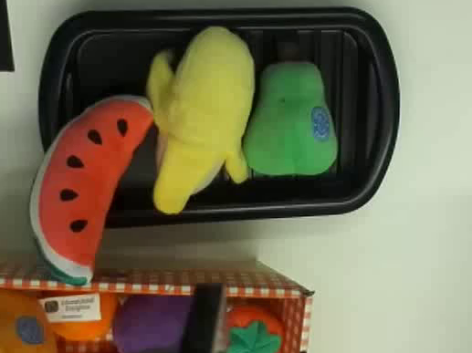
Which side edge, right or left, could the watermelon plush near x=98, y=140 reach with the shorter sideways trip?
left
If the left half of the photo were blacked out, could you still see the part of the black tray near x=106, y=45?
no
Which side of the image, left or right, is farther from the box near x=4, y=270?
right
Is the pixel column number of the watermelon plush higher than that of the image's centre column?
no
